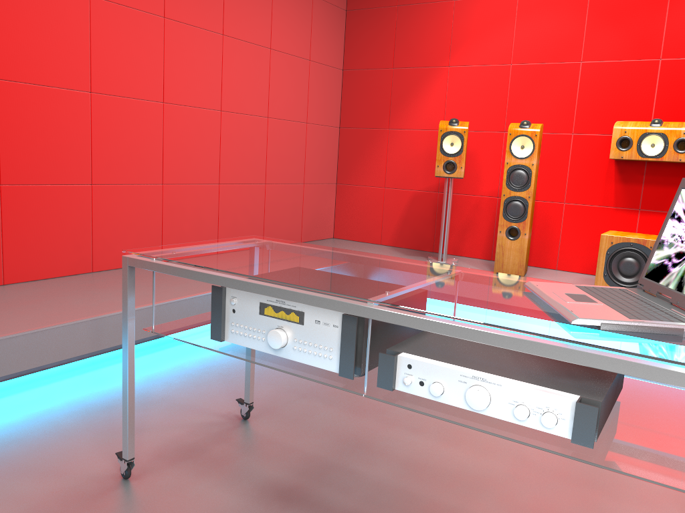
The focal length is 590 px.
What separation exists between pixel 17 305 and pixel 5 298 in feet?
0.49

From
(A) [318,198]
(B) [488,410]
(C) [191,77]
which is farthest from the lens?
(A) [318,198]

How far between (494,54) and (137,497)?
400cm

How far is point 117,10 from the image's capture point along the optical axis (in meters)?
3.29

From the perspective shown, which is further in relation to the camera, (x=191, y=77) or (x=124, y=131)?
(x=191, y=77)

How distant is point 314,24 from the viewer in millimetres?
4807

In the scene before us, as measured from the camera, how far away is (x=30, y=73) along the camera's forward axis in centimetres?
294

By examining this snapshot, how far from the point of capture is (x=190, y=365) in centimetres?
272

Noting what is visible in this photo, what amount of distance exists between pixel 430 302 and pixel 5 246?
254cm

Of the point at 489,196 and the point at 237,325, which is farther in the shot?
the point at 489,196

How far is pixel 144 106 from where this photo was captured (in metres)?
3.53

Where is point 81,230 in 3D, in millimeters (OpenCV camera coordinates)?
(-1446, -147, 3293)

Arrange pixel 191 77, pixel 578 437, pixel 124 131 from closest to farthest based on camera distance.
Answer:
pixel 578 437 → pixel 124 131 → pixel 191 77

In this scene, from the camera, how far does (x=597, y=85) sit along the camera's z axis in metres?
4.15

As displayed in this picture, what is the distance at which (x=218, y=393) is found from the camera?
7.95 ft

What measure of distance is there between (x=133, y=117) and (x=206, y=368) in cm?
165

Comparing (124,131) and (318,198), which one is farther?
(318,198)

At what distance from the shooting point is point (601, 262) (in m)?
3.69

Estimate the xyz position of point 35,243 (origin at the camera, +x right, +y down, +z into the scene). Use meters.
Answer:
(-1.59, -0.07, 3.08)

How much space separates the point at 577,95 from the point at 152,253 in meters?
3.60

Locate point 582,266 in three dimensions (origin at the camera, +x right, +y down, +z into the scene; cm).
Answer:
(175, 7, 433)

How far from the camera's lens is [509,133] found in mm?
3953

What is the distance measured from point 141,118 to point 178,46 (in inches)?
21.2
